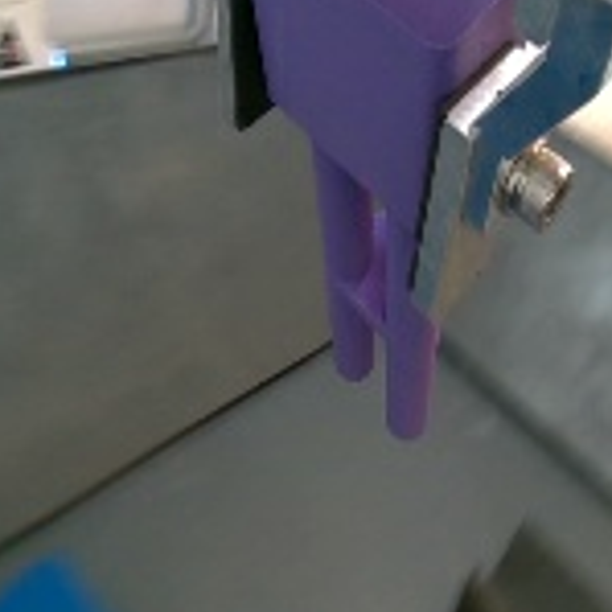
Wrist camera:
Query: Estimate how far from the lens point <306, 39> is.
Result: about 5.3 in
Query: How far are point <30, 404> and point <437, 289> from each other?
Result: about 13.6 in
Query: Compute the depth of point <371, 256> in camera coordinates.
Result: about 7.7 in
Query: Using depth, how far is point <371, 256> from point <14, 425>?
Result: about 11.7 in
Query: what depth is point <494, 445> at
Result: about 21.9 in
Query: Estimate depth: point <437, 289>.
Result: about 5.3 in
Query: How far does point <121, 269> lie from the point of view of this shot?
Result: about 18.1 in
